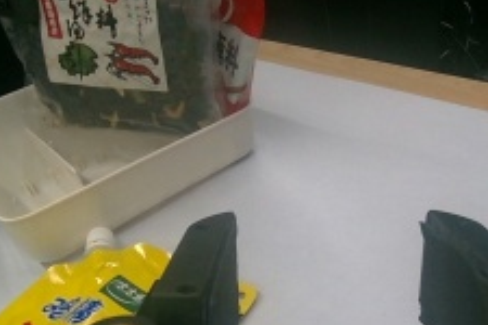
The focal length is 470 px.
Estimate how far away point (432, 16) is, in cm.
162.3
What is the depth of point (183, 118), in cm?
38.5
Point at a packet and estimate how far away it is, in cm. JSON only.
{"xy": [135, 53], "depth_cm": 35.4}
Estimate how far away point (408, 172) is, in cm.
38.4
